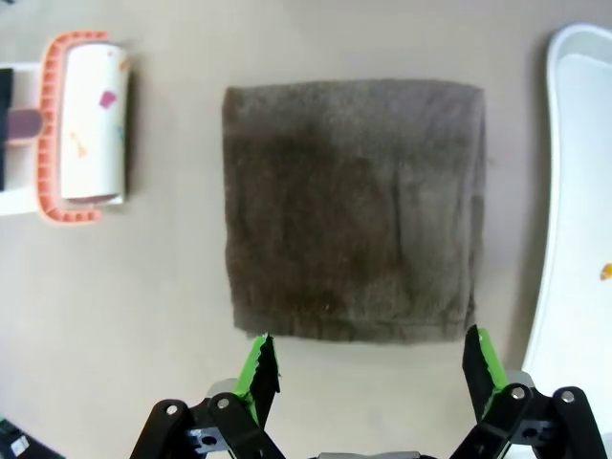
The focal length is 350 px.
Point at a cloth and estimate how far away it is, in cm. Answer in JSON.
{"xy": [354, 206], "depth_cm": 19.9}
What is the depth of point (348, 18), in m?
0.193
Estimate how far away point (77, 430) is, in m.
0.304
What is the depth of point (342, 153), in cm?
19.5
